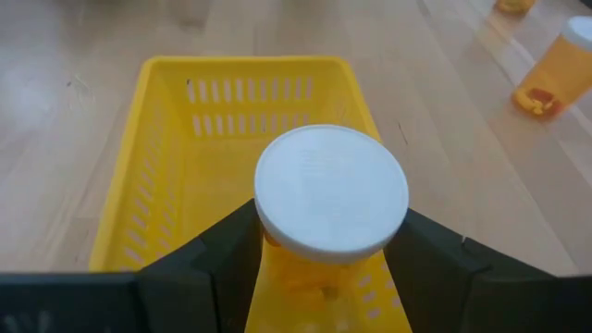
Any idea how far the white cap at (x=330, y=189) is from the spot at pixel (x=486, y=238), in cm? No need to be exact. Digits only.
14
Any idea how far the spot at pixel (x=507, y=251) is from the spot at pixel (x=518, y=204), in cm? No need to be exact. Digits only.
4
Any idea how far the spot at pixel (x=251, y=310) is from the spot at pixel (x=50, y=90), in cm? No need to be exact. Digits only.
22
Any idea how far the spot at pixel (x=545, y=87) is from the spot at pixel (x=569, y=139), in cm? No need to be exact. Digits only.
4
